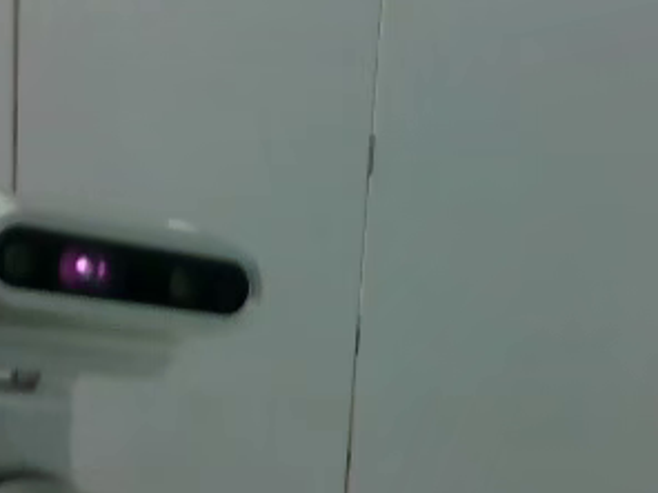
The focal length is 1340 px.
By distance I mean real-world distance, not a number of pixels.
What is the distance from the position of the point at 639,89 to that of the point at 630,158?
0.065 meters

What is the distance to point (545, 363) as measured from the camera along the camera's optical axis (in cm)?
133.7

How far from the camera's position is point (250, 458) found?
139.9cm

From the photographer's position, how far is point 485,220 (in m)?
1.322

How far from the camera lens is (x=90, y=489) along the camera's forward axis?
4.682ft

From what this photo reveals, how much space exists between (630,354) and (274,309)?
1.184 feet

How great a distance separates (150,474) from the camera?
55.72 inches

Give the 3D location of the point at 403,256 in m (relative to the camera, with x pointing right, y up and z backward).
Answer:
(0.074, -0.010, -1.341)

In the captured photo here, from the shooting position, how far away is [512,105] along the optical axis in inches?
51.20

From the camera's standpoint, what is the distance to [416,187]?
4.355 feet

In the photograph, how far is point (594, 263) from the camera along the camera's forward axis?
131.3 cm

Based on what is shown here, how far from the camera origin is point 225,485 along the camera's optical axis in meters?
1.408

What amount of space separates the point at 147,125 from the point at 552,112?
0.397 meters

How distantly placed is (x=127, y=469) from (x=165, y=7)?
18.71 inches

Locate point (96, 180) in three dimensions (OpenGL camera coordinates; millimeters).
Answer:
(-232, 65, -1374)

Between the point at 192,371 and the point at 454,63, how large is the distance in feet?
1.347

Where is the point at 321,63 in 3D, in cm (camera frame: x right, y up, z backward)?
(-0.7, 17.6, -132.2)

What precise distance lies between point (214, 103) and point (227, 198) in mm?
94
